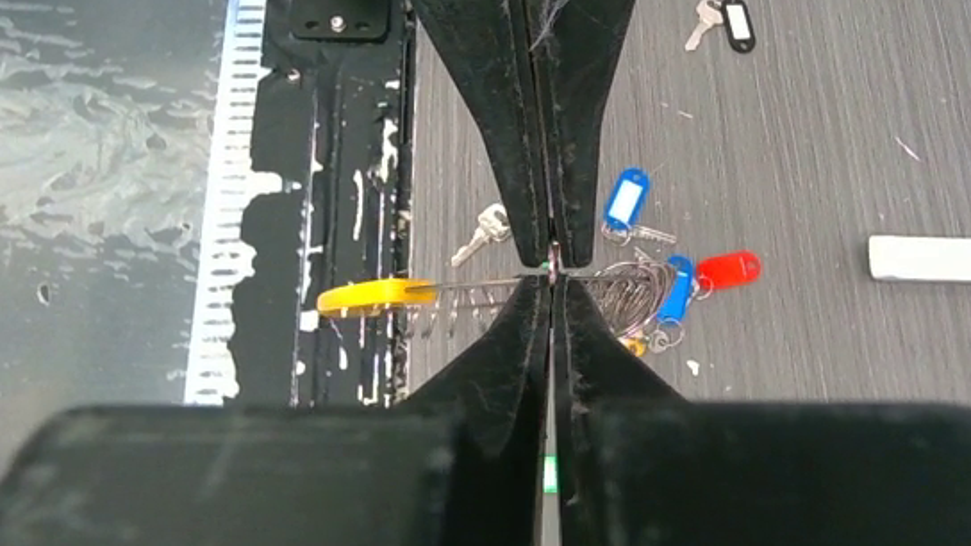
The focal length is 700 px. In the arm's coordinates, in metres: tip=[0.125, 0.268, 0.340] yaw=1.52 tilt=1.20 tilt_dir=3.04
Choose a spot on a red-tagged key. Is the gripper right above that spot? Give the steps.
Red-tagged key: pixel (727, 270)
Spot straight below the gripper: (497, 394)
Gap right in the image ≈ 0.157 m
Gap up in the image ≈ 0.084 m
Image right, in the arm's axes = (cos(yaw), sin(yaw)) = (cos(1.52), sin(1.52)) = (0.051, 0.999)
Image up, in the arm's axes = (-sin(yaw), cos(yaw)) = (-0.999, 0.051)
Move = gap right · image right + gap up · image up = 0.157 · (0.051, 0.999) + 0.084 · (-0.999, 0.051) = (-0.076, 0.161) m
Target = tip + move = (0.125, 0.268) + (-0.076, 0.161) = (0.049, 0.429) m
Distance to move = √((-0.076)² + 0.161²) = 0.178 m
Lined up (within 0.02 m)? 0.178 ≥ 0.02, so no
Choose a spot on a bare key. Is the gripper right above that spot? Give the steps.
Bare key: pixel (481, 238)
Spot straight below the gripper: (497, 394)
Gap right in the image ≈ -0.014 m
Gap up in the image ≈ 0.103 m
Image right, in the arm's axes = (cos(yaw), sin(yaw)) = (cos(1.52), sin(1.52)) = (0.051, 0.999)
Image up, in the arm's axes = (-sin(yaw), cos(yaw)) = (-0.999, 0.051)
Move = gap right · image right + gap up · image up = -0.014 · (0.051, 0.999) + 0.103 · (-0.999, 0.051) = (-0.104, -0.009) m
Target = tip + move = (0.125, 0.268) + (-0.104, -0.009) = (0.021, 0.259) m
Distance to move = √((-0.104)² + (-0.009)²) = 0.104 m
Lined up (within 0.02 m)? 0.104 ≥ 0.02, so no
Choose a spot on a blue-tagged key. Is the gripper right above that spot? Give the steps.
Blue-tagged key: pixel (679, 293)
Spot straight below the gripper: (497, 394)
Gap right in the image ≈ 0.121 m
Gap up in the image ≈ 0.067 m
Image right, in the arm's axes = (cos(yaw), sin(yaw)) = (cos(1.52), sin(1.52)) = (0.051, 0.999)
Image up, in the arm's axes = (-sin(yaw), cos(yaw)) = (-0.999, 0.051)
Move = gap right · image right + gap up · image up = 0.121 · (0.051, 0.999) + 0.067 · (-0.999, 0.051) = (-0.061, 0.124) m
Target = tip + move = (0.125, 0.268) + (-0.061, 0.124) = (0.064, 0.392) m
Distance to move = √((-0.061)² + 0.124²) = 0.138 m
Lined up (within 0.02 m)? 0.138 ≥ 0.02, so no
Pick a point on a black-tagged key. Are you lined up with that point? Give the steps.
Black-tagged key: pixel (732, 27)
Spot straight below the gripper: (497, 394)
Gap right in the image ≈ 0.173 m
Gap up in the image ≈ 0.275 m
Image right, in the arm's axes = (cos(yaw), sin(yaw)) = (cos(1.52), sin(1.52)) = (0.051, 0.999)
Image up, in the arm's axes = (-sin(yaw), cos(yaw)) = (-0.999, 0.051)
Move = gap right · image right + gap up · image up = 0.173 · (0.051, 0.999) + 0.275 · (-0.999, 0.051) = (-0.266, 0.187) m
Target = tip + move = (0.125, 0.268) + (-0.266, 0.187) = (-0.141, 0.455) m
Distance to move = √((-0.266)² + 0.187²) = 0.325 m
Lined up (within 0.02 m)? 0.325 ≥ 0.02, so no
